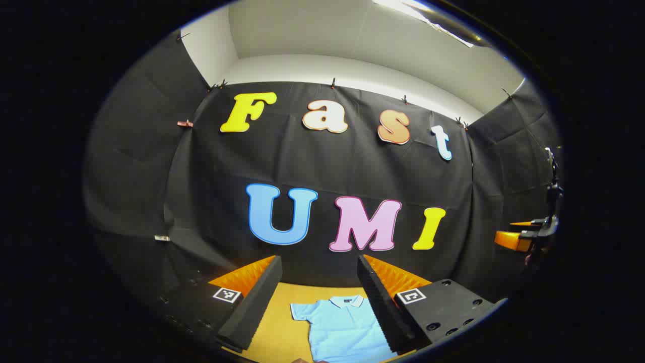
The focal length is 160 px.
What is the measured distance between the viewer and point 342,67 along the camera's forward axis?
3.072 ft

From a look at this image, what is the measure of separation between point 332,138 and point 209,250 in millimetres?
945

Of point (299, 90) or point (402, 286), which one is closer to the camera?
point (402, 286)

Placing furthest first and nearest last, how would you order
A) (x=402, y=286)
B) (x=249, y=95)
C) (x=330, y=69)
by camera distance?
(x=330, y=69) → (x=249, y=95) → (x=402, y=286)

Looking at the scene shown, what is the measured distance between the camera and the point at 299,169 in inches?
28.76

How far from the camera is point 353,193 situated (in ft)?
2.455

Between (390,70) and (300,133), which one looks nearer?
(300,133)

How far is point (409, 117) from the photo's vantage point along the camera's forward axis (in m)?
0.875

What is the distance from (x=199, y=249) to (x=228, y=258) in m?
0.173

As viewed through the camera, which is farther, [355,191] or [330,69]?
[330,69]

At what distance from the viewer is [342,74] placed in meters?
0.923

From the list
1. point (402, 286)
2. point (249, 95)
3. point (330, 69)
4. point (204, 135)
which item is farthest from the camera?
point (330, 69)

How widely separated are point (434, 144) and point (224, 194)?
1.241 metres

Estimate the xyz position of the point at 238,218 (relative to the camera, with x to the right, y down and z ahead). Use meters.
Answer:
(-0.417, 0.181, 0.684)

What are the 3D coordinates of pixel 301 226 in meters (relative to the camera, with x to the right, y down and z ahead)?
(-0.113, 0.212, 0.714)

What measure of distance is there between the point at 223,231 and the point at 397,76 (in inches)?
72.09

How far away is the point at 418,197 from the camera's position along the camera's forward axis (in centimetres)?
77.8

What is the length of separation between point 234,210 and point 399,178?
0.840 m

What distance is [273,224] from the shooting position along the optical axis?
27.69 inches

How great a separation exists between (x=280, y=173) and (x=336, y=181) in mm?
258

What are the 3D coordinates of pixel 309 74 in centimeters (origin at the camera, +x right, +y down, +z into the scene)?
(-11.7, -87.3, 87.8)

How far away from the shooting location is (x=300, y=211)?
2.341ft

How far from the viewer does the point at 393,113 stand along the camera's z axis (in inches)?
34.52
